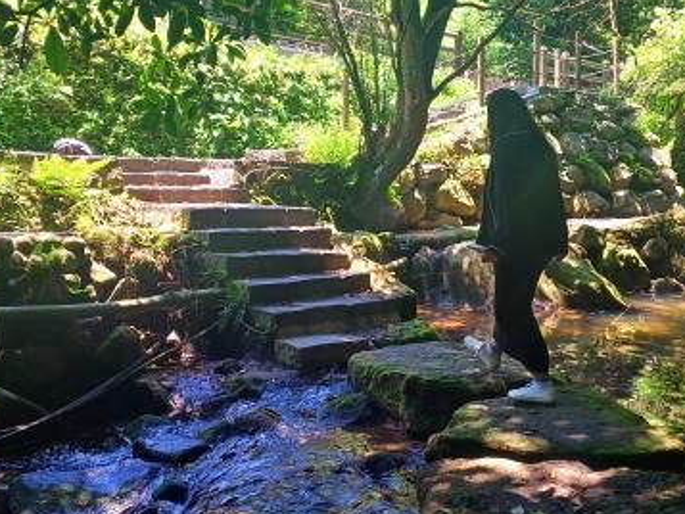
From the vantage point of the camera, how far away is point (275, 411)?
5.49 m

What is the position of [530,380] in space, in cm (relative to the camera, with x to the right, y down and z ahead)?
(129, 84, 508)

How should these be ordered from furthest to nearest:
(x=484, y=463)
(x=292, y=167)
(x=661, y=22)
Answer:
(x=661, y=22) > (x=292, y=167) > (x=484, y=463)

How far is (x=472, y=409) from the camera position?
14.5 ft

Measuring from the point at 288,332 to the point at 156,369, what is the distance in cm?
126

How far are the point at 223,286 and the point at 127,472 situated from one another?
9.61ft

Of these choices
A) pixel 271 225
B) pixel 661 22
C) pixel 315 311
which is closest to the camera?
pixel 315 311

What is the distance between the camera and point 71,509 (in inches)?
162

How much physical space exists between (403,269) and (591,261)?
3605 millimetres

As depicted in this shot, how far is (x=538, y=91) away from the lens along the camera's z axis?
16040 mm

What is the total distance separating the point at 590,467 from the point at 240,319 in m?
4.18

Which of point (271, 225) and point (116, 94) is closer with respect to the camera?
point (271, 225)

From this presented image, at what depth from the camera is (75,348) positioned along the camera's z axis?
6093 millimetres

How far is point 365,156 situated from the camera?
1128 cm

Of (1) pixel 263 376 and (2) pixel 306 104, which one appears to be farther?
(2) pixel 306 104

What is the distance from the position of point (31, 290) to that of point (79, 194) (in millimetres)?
1589

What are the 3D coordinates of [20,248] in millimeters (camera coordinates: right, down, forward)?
(-2729, -81, 6346)

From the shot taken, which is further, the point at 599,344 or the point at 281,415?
the point at 599,344

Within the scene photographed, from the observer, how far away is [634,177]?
15535 mm

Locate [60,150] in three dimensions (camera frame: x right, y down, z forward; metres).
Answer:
(-3.61, -1.37, 9.50)

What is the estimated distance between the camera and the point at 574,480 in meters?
3.36

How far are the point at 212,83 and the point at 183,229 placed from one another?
6.64 metres

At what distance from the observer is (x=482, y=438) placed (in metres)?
3.91
